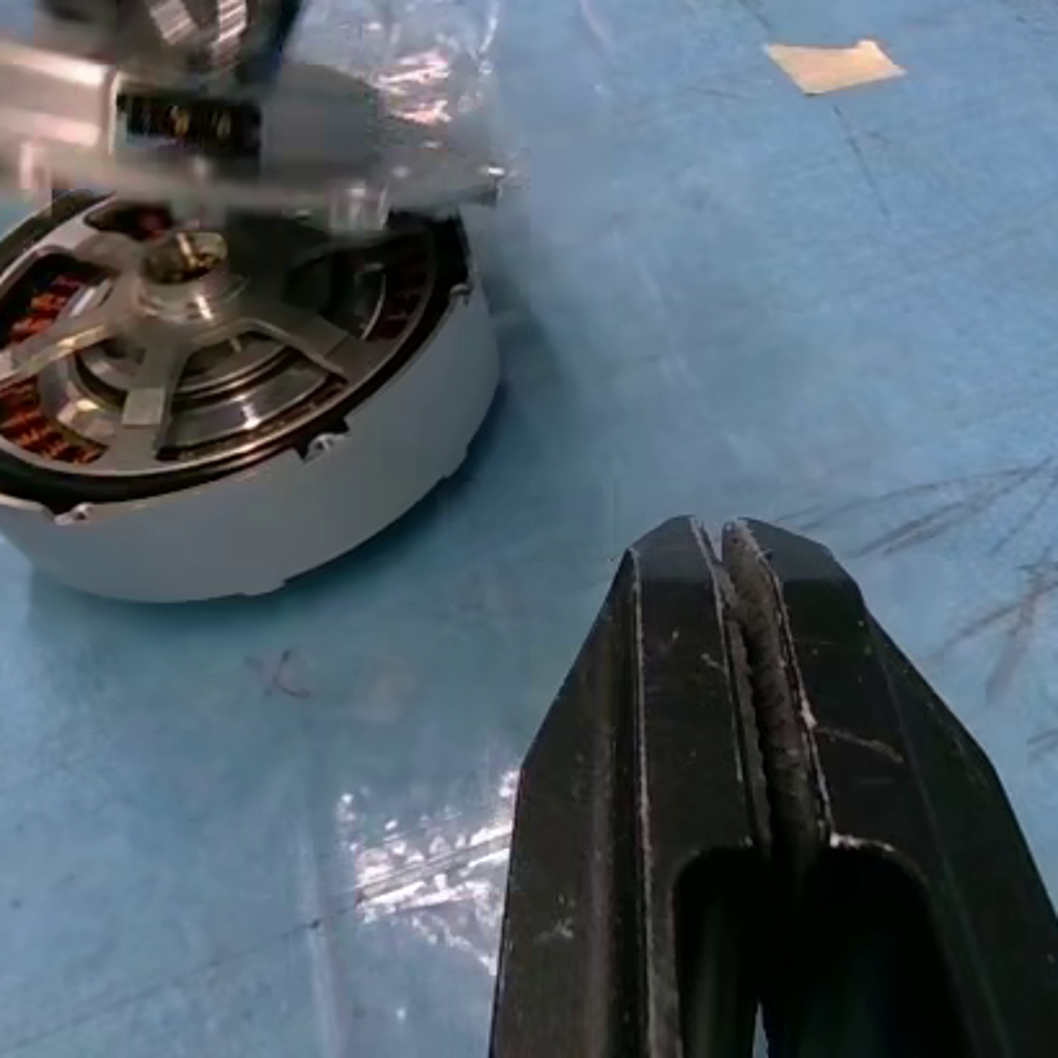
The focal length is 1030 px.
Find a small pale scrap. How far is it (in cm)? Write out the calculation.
Position in the image: (823, 73)
Endpoints: (786, 70), (894, 64)
Apparent span = √((894 − 786)² + (70 − 64)²) = 108 px
Actual span ≈ 2.6 cm
Distance = focal length × actual span ÷ apparent span = 1030 × 2.6 ÷ 108 = 24.8 cm
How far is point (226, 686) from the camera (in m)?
0.16
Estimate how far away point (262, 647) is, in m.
0.16
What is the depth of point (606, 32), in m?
0.28
